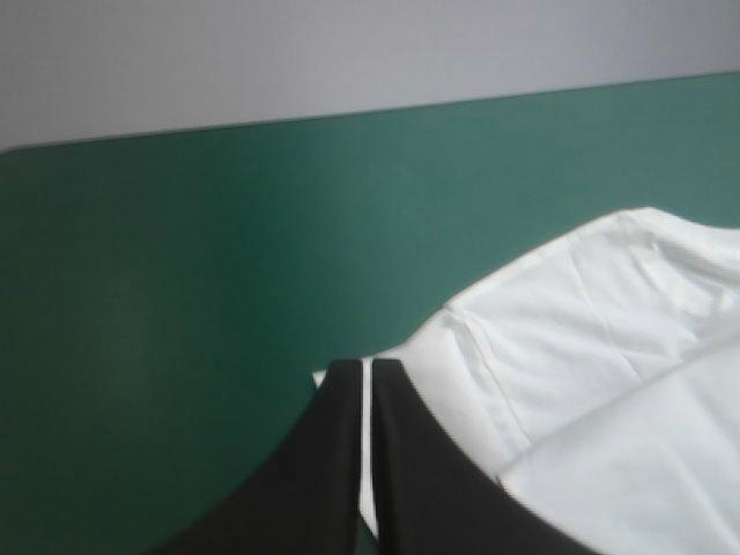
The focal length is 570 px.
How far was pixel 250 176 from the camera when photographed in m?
0.523

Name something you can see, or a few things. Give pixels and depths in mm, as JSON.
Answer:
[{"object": "T-shirt", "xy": [601, 347], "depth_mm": 419}]

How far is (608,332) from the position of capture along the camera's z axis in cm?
42.4

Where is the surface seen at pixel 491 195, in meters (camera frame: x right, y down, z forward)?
(0.110, -0.047, 0.500)

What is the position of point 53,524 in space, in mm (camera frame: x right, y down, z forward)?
(-201, 178, 373)

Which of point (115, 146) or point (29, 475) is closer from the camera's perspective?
point (29, 475)

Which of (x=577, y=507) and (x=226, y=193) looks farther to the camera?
(x=226, y=193)

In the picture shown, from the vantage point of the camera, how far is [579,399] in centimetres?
40.2

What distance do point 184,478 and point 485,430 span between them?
0.669 ft

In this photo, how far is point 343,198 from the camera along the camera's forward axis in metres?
0.505

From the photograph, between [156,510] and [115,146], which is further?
[115,146]

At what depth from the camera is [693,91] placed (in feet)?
1.828

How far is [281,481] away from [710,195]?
1.714 feet

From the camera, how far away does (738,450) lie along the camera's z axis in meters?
0.381

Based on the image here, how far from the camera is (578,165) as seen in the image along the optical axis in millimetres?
514

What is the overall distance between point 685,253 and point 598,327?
0.099 metres

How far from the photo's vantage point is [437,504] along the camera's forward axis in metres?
0.068

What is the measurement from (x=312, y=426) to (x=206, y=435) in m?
0.343
